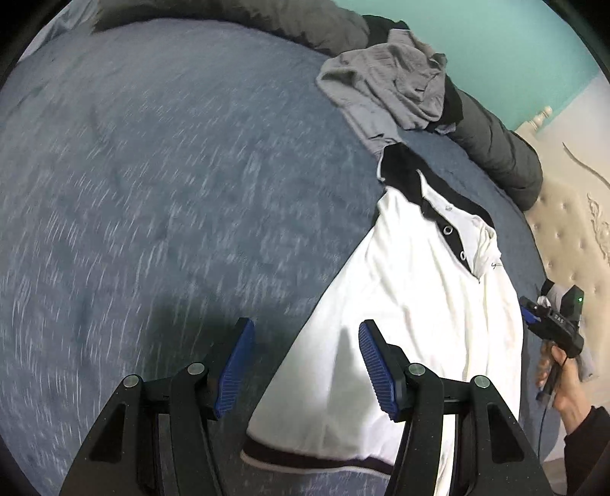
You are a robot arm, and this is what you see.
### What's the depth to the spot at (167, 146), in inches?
6in

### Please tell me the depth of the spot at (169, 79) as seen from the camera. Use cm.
18cm

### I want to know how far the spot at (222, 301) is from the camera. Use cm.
13cm

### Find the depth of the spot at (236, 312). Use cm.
13cm

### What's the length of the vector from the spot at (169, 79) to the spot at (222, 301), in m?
0.27m

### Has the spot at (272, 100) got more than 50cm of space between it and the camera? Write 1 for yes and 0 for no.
0

